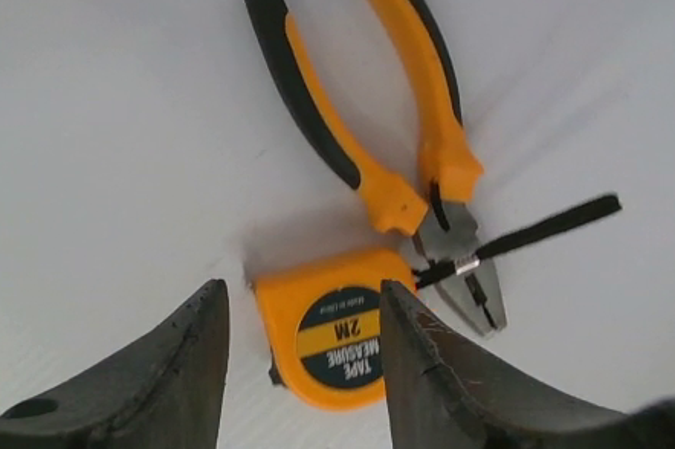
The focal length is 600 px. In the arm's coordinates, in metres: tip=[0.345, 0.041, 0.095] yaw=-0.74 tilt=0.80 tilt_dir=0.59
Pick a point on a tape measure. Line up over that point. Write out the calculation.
Tape measure: at (318, 307)
Spot straight below the gripper: (255, 250)
Offset right in the picture: about 0.020 m
Offset up in the picture: about -0.019 m
Picture right, in the arm's axes = (cos(yaw), sin(yaw)) = (cos(-0.74), sin(-0.74)) = (0.738, -0.674)
Picture up, in the arm's axes = (-sin(yaw), cos(yaw)) = (0.674, 0.738)
Move = offset right * picture right + offset up * picture up = 0.020 * (0.738, -0.674) + (-0.019) * (0.674, 0.738) = (0.002, -0.028) m
Goal = tip + move = (0.345, 0.041) + (0.002, -0.028) = (0.347, 0.013) m
Length of the move = sqrt(0.002^2 + (-0.028)^2) = 0.028 m
Lined up to begin with (within 0.02 m)? 0.028 >= 0.02, so no
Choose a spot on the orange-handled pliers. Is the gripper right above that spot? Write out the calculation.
Orange-handled pliers: at (437, 219)
Spot straight below the gripper: (255, 250)
Offset right in the picture: about 0.068 m
Offset up in the picture: about 0.011 m
Picture right, in the arm's axes = (cos(yaw), sin(yaw)) = (cos(-0.74), sin(-0.74)) = (0.738, -0.674)
Picture up, in the arm's axes = (-sin(yaw), cos(yaw)) = (0.674, 0.738)
Move = offset right * picture right + offset up * picture up = 0.068 * (0.738, -0.674) + 0.011 * (0.674, 0.738) = (0.058, -0.038) m
Goal = tip + move = (0.345, 0.041) + (0.058, -0.038) = (0.403, 0.003) m
Length of the move = sqrt(0.058^2 + (-0.038)^2) = 0.069 m
Lined up (within 0.02 m)? 0.069 >= 0.02, so no
